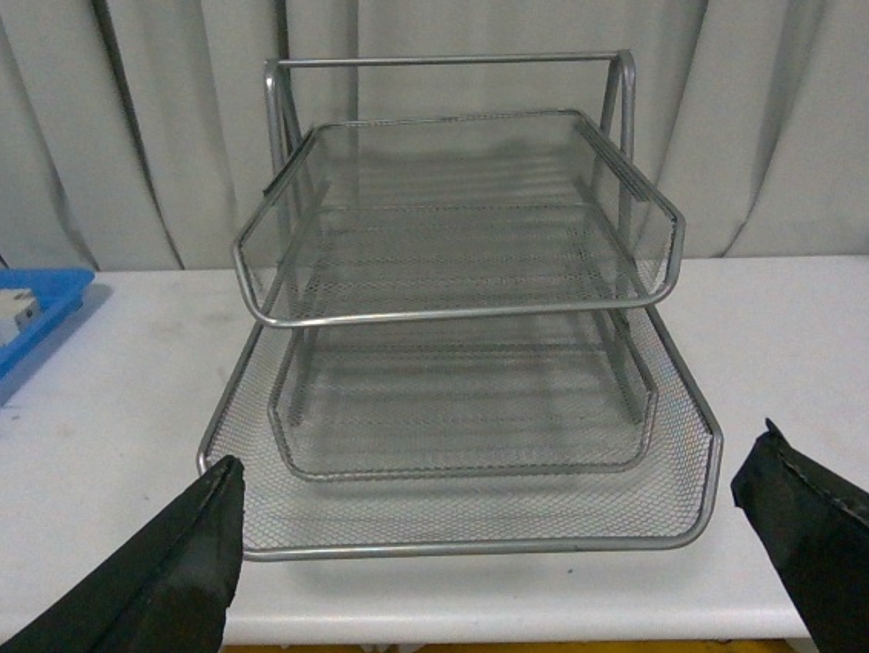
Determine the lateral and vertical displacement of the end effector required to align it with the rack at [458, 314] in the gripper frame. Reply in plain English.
To center the rack at [458, 314] on the tool axis, the gripper moves 1.2 cm right and 9.5 cm down.

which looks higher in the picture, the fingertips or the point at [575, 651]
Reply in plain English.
In the picture, the fingertips appear higher than the point at [575, 651].

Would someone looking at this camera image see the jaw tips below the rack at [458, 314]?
Yes.

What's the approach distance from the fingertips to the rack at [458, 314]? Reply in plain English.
Only counting the approach direction, the rack at [458, 314] is forward of the fingertip plane by 21.7 cm.

